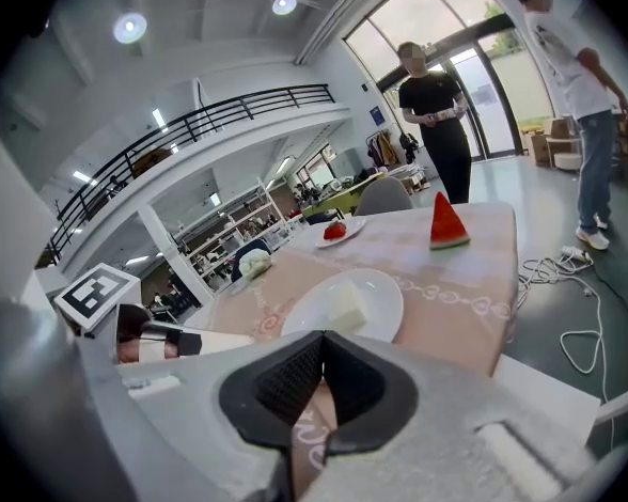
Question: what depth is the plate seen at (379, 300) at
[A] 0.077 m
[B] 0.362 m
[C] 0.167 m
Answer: [C] 0.167 m

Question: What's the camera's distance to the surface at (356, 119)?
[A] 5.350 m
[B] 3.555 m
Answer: [B] 3.555 m

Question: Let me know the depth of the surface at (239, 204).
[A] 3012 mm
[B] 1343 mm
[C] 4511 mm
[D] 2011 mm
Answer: [A] 3012 mm

